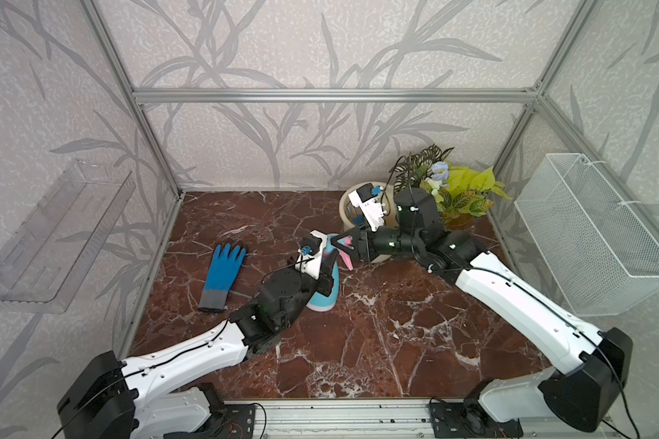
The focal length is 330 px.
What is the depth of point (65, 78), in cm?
73.8
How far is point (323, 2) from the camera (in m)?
0.801
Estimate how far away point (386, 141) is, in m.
1.123
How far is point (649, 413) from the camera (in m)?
0.670
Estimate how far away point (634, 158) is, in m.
0.701
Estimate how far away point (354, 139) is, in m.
1.114
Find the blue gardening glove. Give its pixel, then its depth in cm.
(226, 264), 100.9 cm
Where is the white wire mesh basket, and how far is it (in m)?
(604, 265), 0.622 m
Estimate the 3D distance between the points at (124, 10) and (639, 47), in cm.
117.2
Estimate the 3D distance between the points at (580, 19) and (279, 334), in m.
1.018
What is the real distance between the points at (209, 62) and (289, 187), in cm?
51.6
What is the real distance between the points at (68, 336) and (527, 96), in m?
1.363
